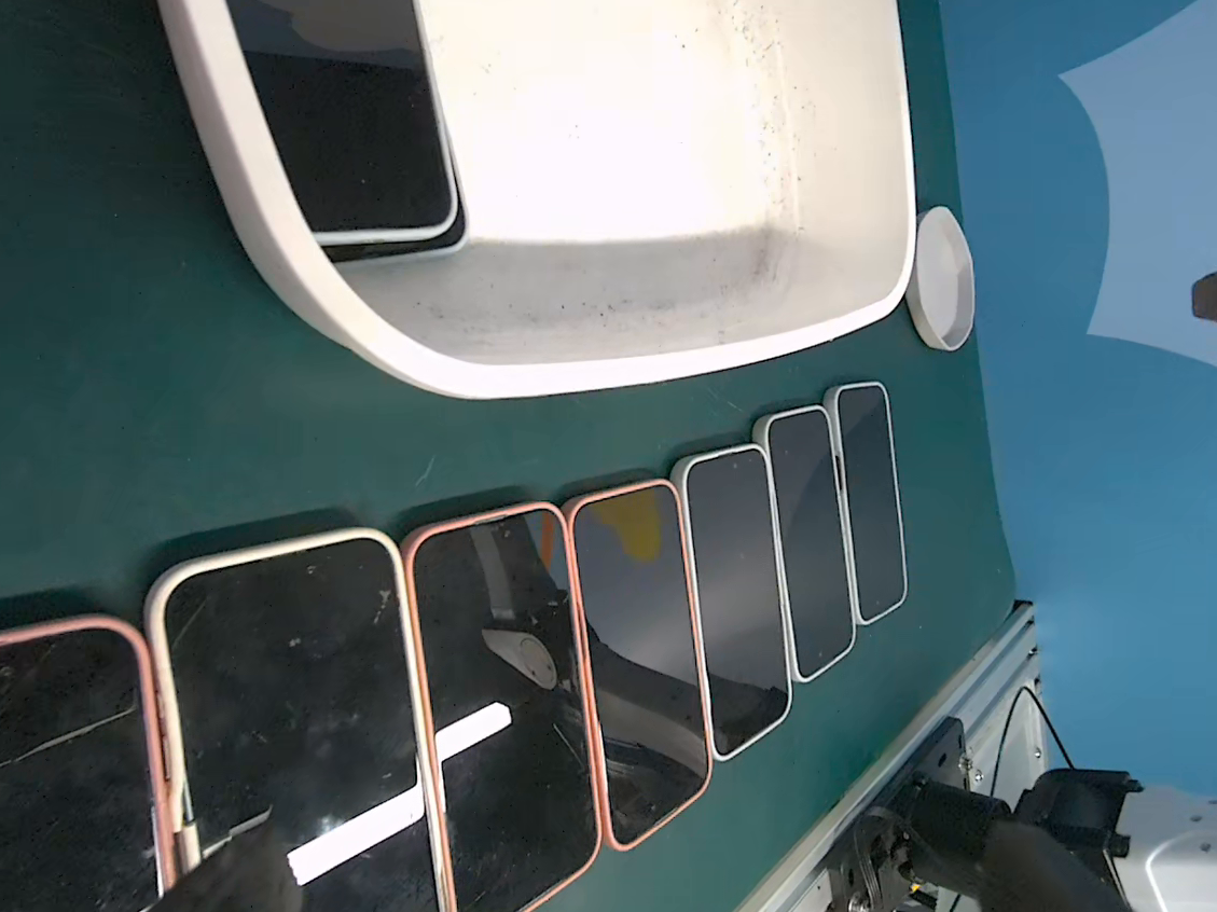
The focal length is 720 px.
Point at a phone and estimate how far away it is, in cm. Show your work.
Pixel: (499, 649)
Edge pixels: (481, 515), (532, 908)
Size in pixels = √((532 − 481)² + (908 − 515)²) = 396 px
Physical size ≈ 14.8 cm
Depth = focal length × physical size ÷ size in pixels = 720 × 14.8 ÷ 396 = 26.9 cm
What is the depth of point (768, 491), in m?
0.415
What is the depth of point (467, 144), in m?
0.286
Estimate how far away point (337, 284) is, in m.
0.170
